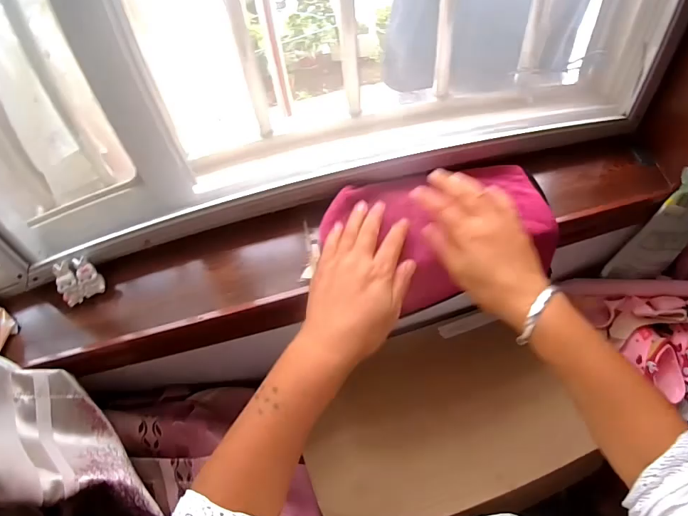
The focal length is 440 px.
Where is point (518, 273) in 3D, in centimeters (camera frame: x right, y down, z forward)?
(15.4, 1.4, 36.7)

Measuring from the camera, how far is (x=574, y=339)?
0.328m

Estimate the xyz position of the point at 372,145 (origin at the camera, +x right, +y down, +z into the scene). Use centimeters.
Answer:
(3.2, -13.7, 52.1)

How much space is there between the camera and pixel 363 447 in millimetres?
531

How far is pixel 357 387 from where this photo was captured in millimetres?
583

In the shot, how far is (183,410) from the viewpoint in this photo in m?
0.586

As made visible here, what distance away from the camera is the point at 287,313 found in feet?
1.538

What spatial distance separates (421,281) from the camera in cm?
54.3

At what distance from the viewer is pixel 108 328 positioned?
0.516m

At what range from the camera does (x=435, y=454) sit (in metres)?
0.511

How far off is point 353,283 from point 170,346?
0.222 m

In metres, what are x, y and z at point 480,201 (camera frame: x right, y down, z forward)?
(0.134, -0.056, 0.416)

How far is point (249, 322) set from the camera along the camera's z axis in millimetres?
461
